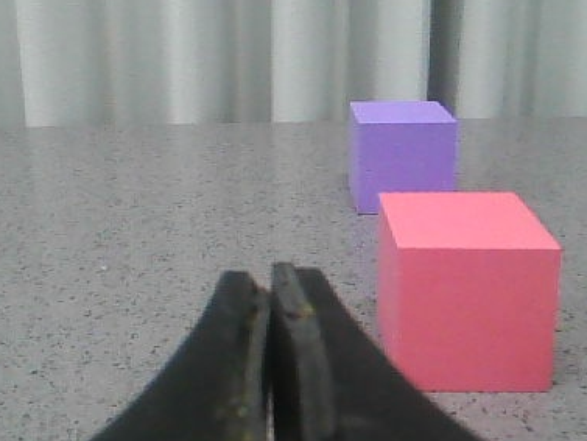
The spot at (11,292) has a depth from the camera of 390 mm.
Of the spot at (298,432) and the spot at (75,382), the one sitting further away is the spot at (75,382).
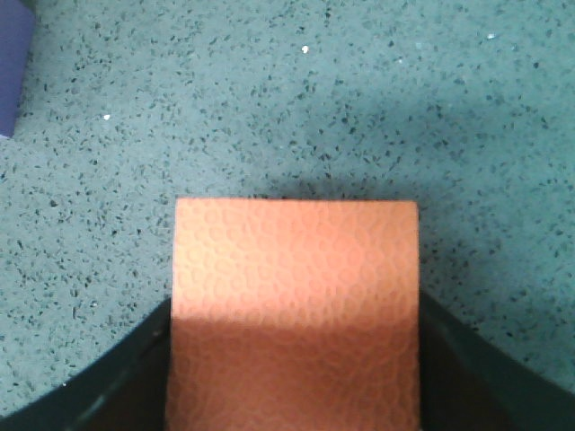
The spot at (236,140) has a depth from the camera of 184 mm.
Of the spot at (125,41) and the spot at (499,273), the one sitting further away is the spot at (125,41).
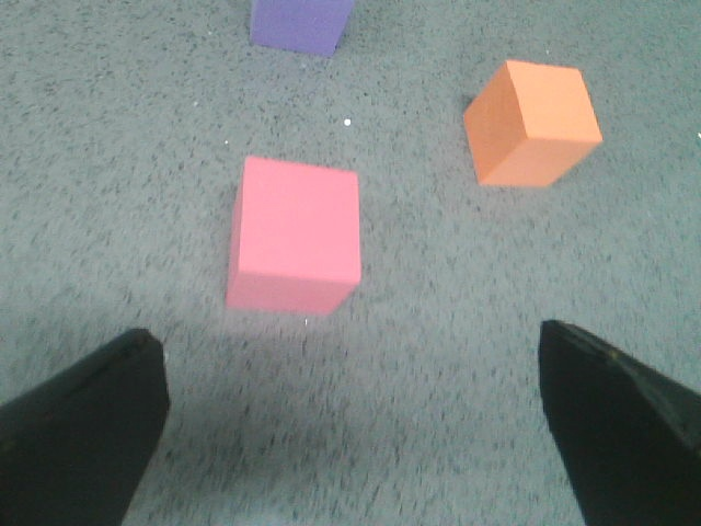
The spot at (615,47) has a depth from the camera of 507 mm.
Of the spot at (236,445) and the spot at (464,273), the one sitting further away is the spot at (464,273).
